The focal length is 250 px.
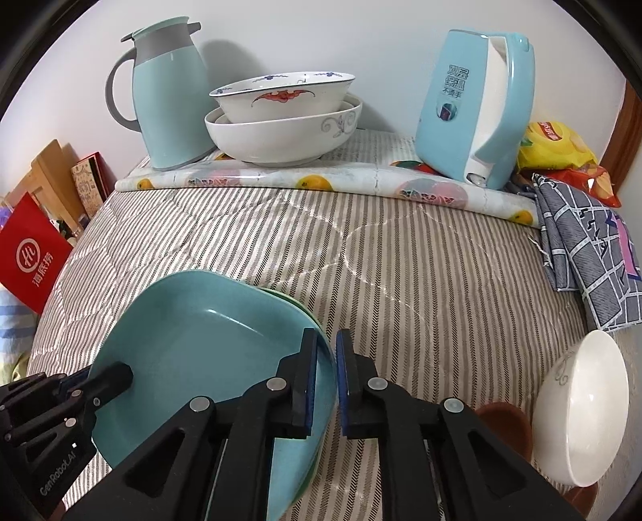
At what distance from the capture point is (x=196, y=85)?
23.3 centimetres

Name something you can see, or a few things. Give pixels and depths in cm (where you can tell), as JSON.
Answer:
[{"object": "white bowl", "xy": [582, 413]}, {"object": "brown dish", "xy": [506, 425], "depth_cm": 10.4}, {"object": "green plate", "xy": [302, 307]}]

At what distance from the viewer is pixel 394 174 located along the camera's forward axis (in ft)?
0.757

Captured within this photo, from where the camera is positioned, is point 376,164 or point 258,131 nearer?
point 258,131

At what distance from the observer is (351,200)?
0.806 feet

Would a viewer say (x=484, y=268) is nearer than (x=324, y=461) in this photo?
No

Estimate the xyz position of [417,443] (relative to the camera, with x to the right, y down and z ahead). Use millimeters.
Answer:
(23, 43, 48)

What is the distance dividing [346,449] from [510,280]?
20.6cm

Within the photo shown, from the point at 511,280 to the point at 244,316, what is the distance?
237mm

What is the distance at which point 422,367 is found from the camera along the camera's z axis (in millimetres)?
154

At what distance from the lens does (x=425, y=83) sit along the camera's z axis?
277 mm

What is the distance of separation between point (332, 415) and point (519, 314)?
182 millimetres

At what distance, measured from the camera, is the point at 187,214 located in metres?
0.244

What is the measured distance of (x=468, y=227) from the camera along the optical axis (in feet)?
0.746

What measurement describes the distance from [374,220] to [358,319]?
0.335 feet

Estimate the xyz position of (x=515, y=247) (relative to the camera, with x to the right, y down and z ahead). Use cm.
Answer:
(20.9, -2.9, 21.3)

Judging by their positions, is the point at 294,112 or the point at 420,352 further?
the point at 294,112

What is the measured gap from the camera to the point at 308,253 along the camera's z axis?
20.8cm
